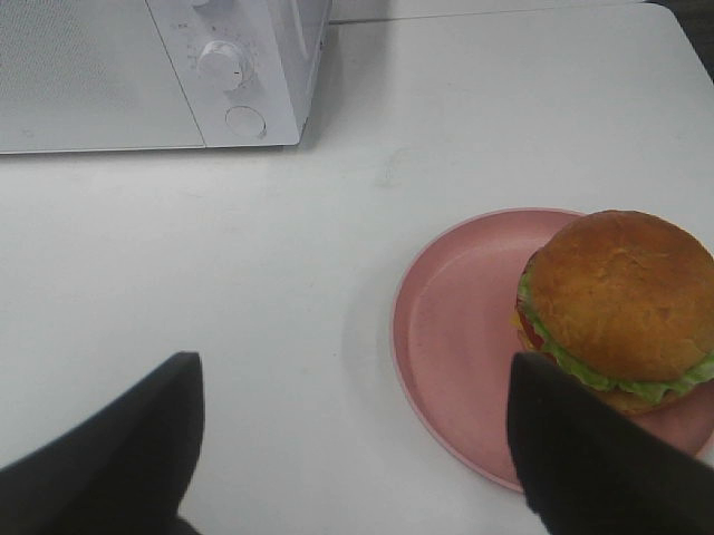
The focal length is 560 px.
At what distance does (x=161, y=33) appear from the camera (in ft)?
1.471

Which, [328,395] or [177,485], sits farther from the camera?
[328,395]

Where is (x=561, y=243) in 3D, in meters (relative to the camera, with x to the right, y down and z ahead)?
(0.119, -0.002, 0.326)

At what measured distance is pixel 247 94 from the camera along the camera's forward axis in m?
0.487

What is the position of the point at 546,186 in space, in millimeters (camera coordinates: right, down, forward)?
(164, -52, 484)

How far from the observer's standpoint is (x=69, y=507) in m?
0.065

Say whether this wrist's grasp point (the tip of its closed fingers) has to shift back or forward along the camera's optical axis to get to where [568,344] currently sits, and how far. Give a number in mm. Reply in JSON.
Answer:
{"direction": "forward", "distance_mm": 187}

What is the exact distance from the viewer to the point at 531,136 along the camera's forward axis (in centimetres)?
52.8

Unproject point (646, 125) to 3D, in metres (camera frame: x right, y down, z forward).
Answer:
(0.269, -0.113, 0.523)

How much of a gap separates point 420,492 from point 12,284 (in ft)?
1.232

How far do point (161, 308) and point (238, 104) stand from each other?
0.190 metres

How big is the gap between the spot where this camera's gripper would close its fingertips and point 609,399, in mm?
250

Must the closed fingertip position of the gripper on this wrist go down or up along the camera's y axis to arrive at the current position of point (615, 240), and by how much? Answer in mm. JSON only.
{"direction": "up", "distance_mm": 35}

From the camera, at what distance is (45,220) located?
52.2 centimetres

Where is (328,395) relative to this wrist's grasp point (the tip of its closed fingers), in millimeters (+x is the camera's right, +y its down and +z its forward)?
(-19, 70, 260)

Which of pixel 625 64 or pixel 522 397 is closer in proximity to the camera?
pixel 522 397

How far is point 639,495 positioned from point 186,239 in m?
0.458

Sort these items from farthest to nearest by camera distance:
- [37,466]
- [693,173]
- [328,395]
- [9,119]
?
[9,119] → [693,173] → [328,395] → [37,466]

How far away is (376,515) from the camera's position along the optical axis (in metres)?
0.329

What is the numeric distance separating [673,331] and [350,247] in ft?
0.811

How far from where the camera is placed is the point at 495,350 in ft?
1.263

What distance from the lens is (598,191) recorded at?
0.475 meters

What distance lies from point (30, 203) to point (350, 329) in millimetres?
350

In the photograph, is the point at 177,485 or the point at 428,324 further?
the point at 428,324

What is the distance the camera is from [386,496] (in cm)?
33.4

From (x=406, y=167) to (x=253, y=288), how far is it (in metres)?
0.181

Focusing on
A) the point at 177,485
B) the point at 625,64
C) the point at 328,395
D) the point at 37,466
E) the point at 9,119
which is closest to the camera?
the point at 37,466
